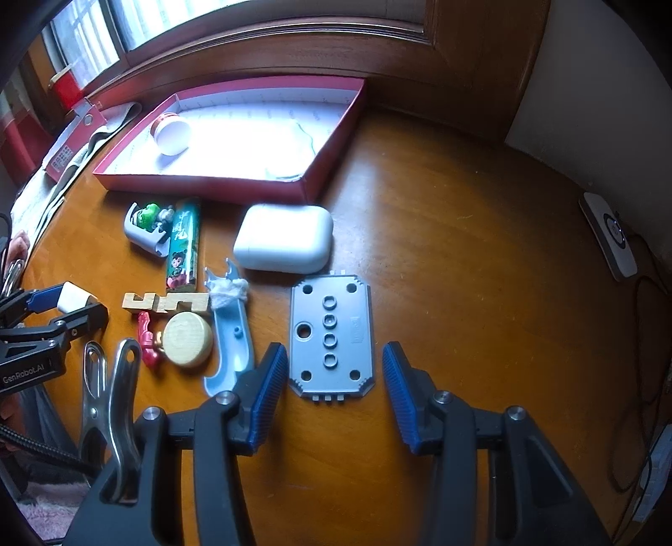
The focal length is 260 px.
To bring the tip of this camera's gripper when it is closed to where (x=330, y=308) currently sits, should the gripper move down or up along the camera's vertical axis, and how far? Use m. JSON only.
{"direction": "up", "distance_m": 0.023}

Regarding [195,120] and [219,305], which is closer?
[219,305]

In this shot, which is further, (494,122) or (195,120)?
(195,120)

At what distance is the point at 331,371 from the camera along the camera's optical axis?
0.12 m

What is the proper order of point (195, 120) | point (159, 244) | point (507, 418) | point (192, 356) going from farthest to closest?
point (195, 120)
point (159, 244)
point (192, 356)
point (507, 418)

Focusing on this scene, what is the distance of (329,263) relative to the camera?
15.0 centimetres

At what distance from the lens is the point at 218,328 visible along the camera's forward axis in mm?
123

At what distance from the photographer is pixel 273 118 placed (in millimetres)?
219

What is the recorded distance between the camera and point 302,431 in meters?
0.11

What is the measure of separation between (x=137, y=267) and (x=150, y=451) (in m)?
0.16

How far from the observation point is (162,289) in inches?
5.77

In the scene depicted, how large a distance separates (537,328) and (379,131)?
8.07 inches

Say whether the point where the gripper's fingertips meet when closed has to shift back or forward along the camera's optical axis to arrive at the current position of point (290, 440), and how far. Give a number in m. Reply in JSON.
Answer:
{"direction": "back", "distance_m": 0.020}

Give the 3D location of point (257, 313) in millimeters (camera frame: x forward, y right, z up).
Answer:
(138, -44, -17)

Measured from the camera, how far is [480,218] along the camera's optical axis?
6.38 inches

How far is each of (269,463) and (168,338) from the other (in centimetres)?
8.7

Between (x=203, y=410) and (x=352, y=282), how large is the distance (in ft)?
0.31

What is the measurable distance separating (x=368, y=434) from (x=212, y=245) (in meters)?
0.15

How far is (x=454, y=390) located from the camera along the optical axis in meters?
0.12

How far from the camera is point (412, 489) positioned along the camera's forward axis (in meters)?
0.10

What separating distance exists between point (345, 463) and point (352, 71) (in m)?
0.31

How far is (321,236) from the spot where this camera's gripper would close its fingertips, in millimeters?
61

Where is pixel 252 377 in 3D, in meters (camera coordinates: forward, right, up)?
(0.090, -0.032, -0.036)

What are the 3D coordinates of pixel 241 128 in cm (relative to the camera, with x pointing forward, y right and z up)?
(21.5, -9.7, 15.4)

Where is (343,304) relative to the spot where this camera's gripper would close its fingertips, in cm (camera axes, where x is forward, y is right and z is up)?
(0.2, 0.2, 2.5)

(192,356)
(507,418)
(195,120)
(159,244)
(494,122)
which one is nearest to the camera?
(507,418)

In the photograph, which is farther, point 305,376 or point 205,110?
point 205,110
